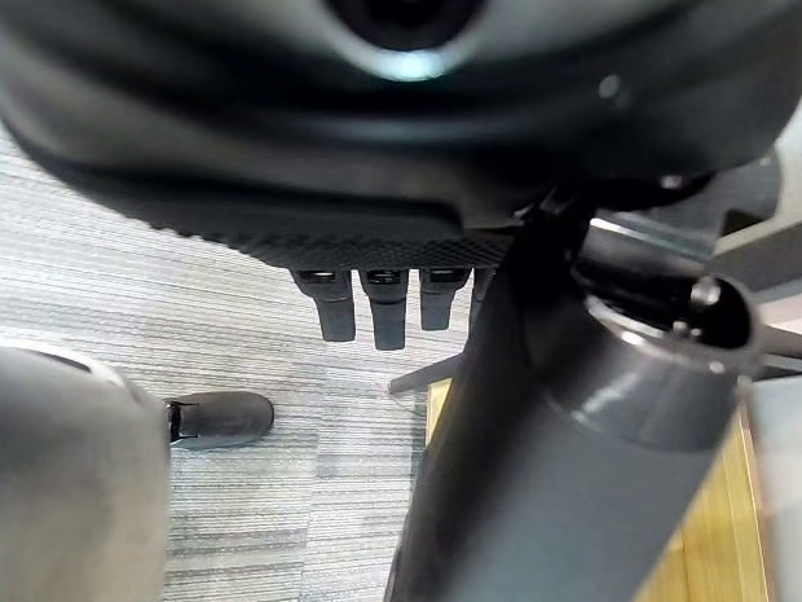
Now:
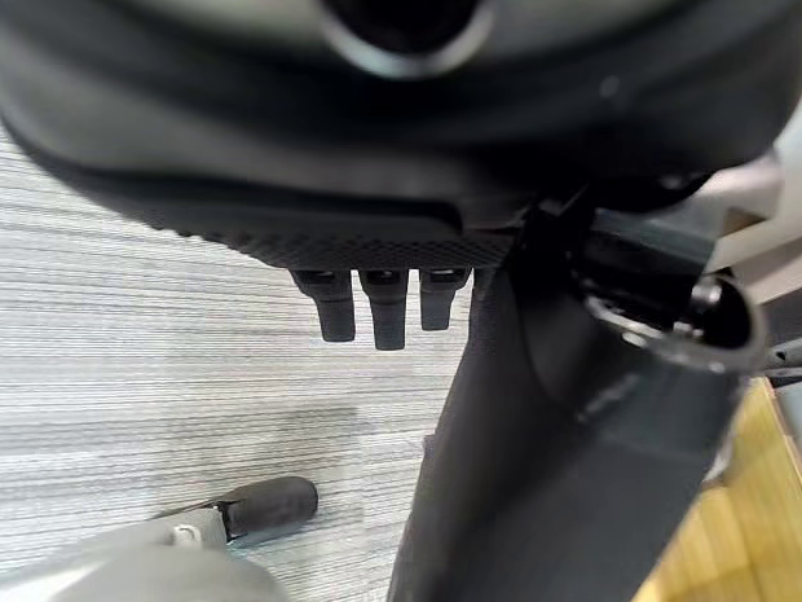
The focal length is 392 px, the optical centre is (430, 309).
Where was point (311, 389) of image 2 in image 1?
[284, 313]
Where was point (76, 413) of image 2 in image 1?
[47, 293]
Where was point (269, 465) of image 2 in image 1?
[230, 378]
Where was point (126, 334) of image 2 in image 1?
[105, 225]
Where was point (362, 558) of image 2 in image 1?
[310, 481]
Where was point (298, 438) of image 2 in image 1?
[264, 358]
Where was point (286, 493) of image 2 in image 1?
[242, 407]
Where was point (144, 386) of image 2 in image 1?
[117, 279]
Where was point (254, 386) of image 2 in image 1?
[227, 300]
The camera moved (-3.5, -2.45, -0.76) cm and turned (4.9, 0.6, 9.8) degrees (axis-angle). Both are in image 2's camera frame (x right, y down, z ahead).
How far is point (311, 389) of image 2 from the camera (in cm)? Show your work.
Same point in image 1: (284, 313)
Lens distortion: small
Without the rotation = (284, 313) rotated by (-4.9, -0.6, -9.8) degrees = (284, 372)
Disparity in x = 284 − 311 = -27 px
Pixels from centre = 284 − 430 = -146 px
Depth = (focal length × move right − pixels from centre × move ahead) / disparity = (392 × (-3.5) − (-146) × (-0.76)) / (-27) = (-1372 − 110.96) / (-27) = -1482.96 / (-27) = 54.9 cm
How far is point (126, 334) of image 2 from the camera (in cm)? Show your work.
Same point in image 1: (105, 225)
Lens distortion: small
Without the rotation = (105, 225) rotated by (-4.9, -0.6, -9.8) degrees = (94, 315)
Disparity in x = 94 − 126 = -32 px
Pixels from centre = 94 − 430 = -336 px
Depth = (focal length × move right − pixels from centre × move ahead) / disparity = (392 × (-3.5) − (-336) × (-0.76)) / (-32) = (-1372 − 255.36) / (-32) = -1627.36 / (-32) = 50.9 cm
